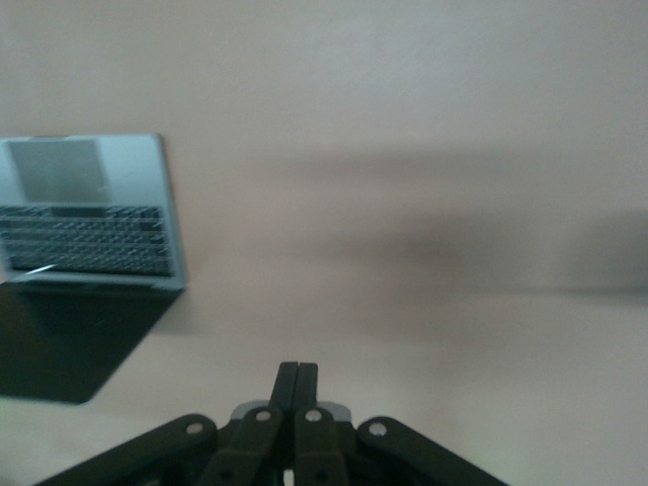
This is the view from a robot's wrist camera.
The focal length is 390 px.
What depth would a depth sensor at the camera report for pixel (164, 81) (cm)? Digits only.
45.7

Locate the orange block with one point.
can't see any orange block

Does this frame include the laptop? (Y/N)
Y

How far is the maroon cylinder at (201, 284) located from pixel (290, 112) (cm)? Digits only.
not found

How much distance separates the camera from pixel (35, 176) (cm)? Digits only.
52.4

